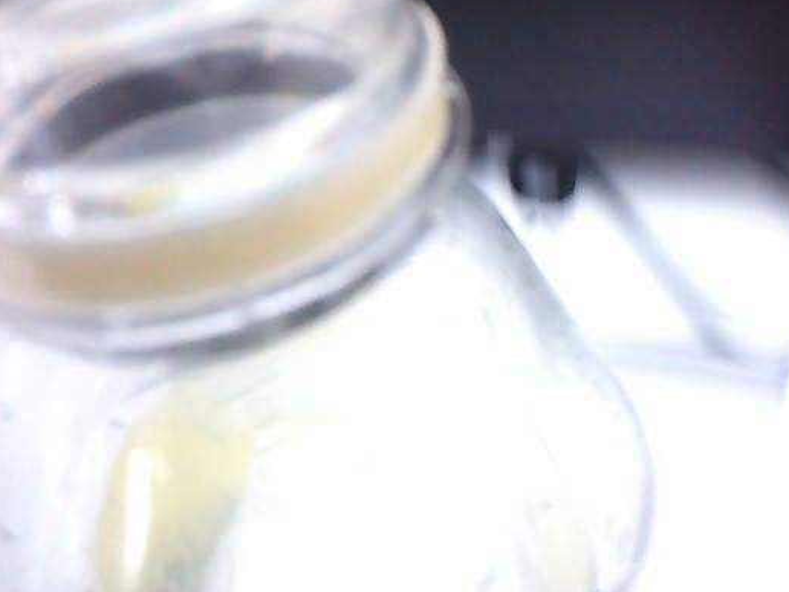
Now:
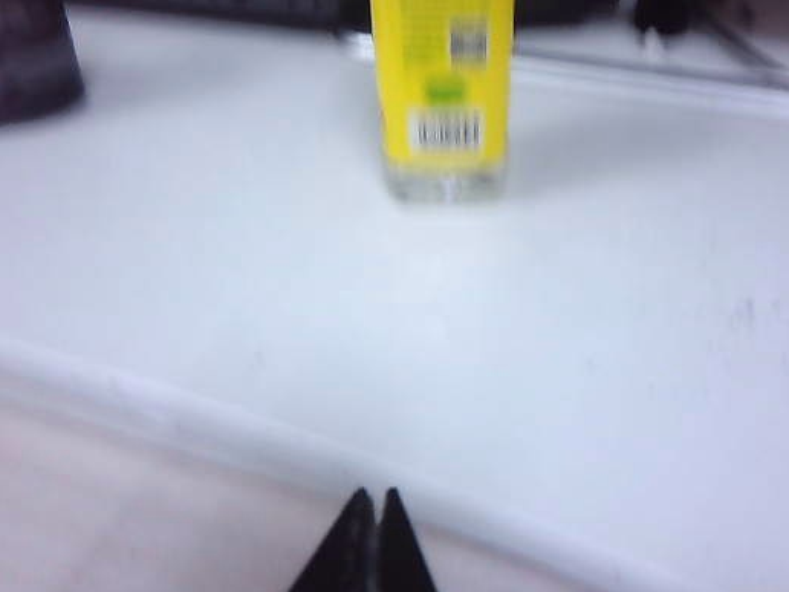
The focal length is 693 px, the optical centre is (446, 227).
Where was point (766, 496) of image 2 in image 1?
out of view
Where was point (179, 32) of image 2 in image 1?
out of view
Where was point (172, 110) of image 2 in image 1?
out of view
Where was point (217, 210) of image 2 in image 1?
out of view
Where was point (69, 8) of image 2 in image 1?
out of view
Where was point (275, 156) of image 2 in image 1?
out of view
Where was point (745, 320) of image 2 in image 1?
out of view
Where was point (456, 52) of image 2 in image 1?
out of view
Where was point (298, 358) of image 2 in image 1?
out of view
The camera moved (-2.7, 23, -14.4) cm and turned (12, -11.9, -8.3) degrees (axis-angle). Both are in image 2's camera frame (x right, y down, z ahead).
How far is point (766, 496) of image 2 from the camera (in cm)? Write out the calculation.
Match in image 1: out of view, so can't triangulate
Estimated depth ≈ 19.1 cm
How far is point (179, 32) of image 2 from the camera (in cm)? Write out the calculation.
Match in image 1: out of view, so can't triangulate
Estimated depth ≈ 49.8 cm
